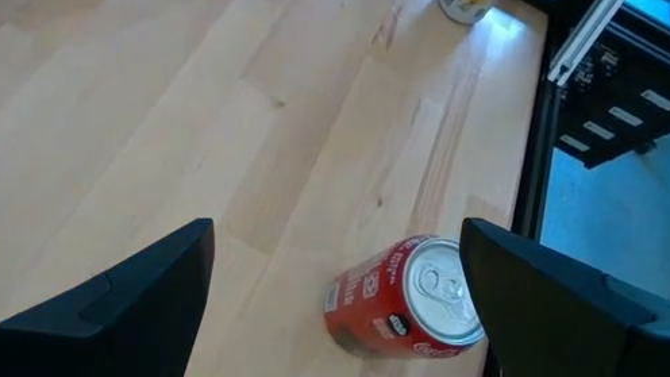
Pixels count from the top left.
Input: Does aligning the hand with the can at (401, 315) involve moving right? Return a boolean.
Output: True
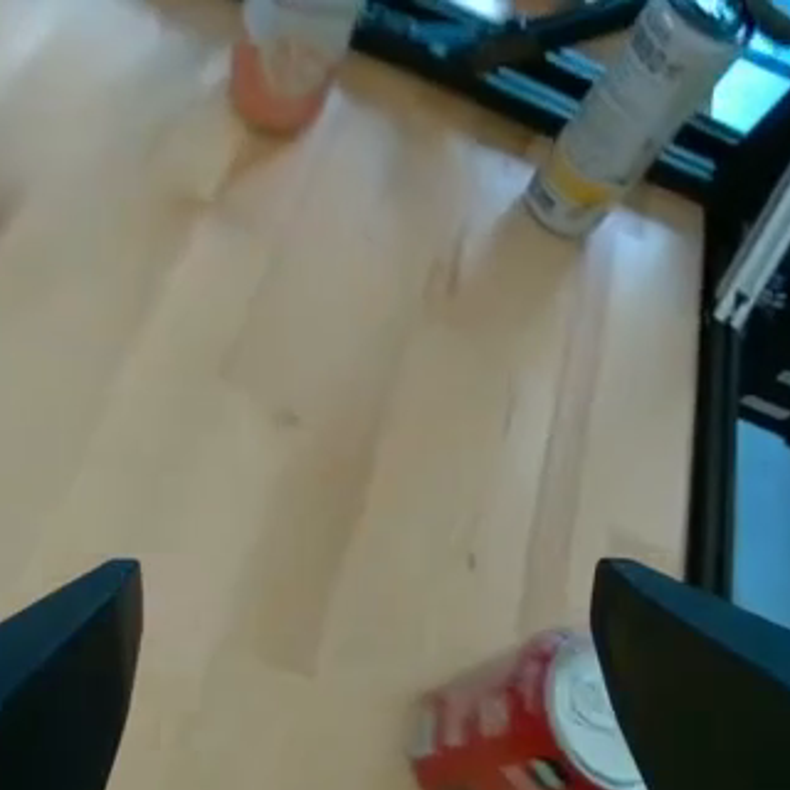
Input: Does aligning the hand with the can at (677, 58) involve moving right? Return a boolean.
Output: True
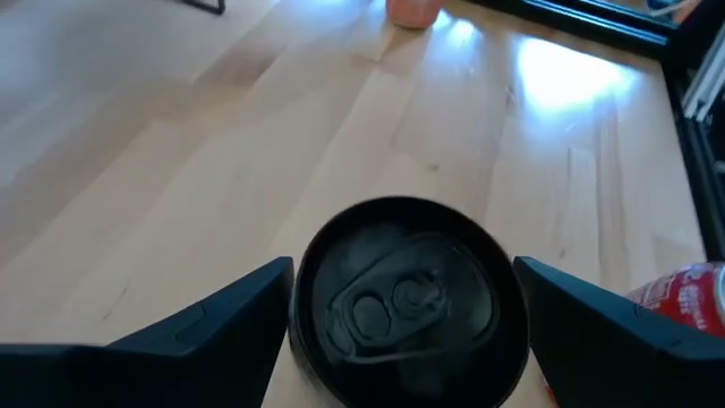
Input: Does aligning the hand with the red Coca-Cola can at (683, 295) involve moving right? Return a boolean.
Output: True
